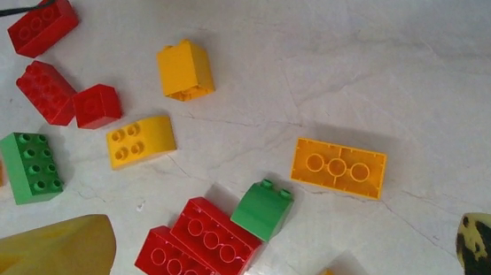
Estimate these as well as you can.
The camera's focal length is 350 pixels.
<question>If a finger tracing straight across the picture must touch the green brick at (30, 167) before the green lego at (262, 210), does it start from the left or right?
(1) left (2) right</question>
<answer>1</answer>
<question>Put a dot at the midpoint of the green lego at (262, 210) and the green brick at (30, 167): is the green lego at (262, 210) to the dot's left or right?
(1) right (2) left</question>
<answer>1</answer>
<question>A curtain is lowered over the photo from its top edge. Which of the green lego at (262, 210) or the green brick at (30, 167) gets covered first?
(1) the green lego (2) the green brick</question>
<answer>2</answer>
